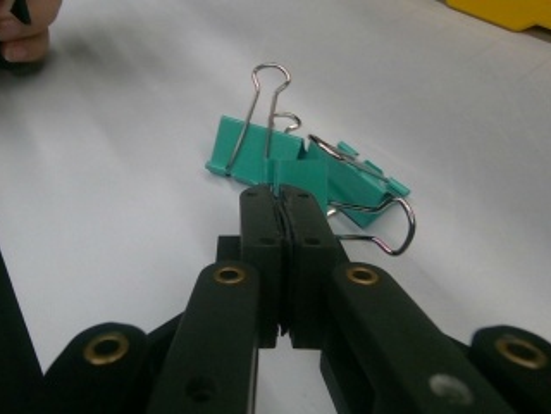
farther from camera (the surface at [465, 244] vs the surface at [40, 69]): surface at [40, 69]
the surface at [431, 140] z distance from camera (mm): 195
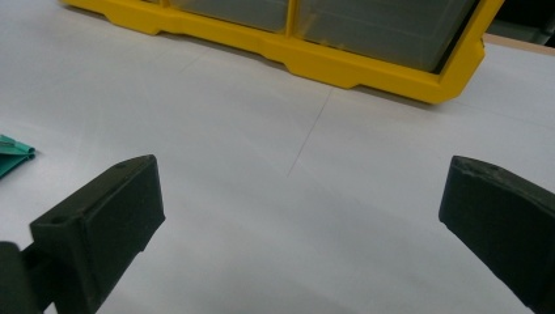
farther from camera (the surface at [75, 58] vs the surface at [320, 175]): surface at [75, 58]
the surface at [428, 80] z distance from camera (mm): 204
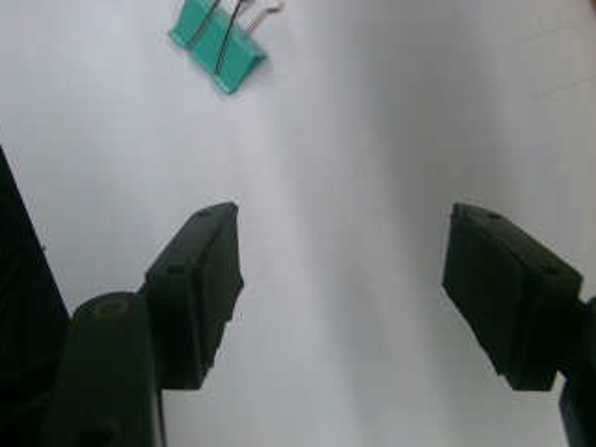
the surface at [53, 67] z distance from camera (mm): 205
